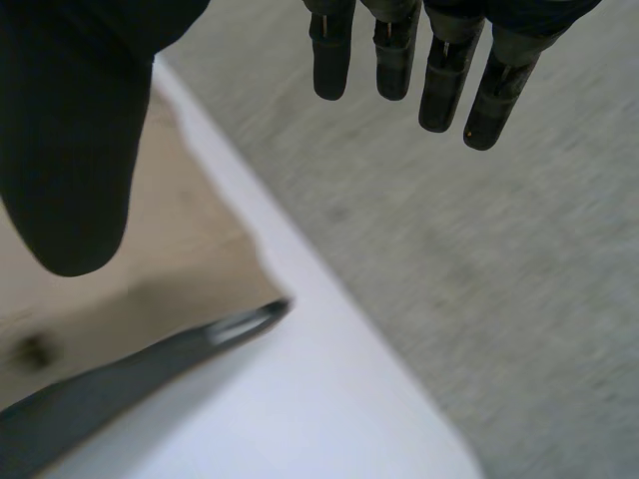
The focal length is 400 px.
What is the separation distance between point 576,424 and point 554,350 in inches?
4.35

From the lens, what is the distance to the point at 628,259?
500 mm

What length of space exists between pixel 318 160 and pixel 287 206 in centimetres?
8.9

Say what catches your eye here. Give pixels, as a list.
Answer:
- shorts [191, 230]
- dark strip [121, 379]

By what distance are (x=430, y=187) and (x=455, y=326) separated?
0.21 meters

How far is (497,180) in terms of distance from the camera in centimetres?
53.5

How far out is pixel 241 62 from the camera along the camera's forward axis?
627 millimetres

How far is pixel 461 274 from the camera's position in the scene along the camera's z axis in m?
0.57

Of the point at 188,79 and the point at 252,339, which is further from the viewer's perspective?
the point at 188,79

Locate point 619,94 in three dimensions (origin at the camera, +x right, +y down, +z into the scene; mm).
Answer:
(373, -175, 479)

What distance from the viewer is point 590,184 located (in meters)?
0.50

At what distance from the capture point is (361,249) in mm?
608

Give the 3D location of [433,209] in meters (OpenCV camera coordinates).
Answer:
(0.170, -0.039, 0.567)

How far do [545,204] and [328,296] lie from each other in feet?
1.05

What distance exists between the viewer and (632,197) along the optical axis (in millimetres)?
489

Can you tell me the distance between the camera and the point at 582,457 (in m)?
0.55

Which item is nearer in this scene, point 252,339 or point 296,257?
point 252,339
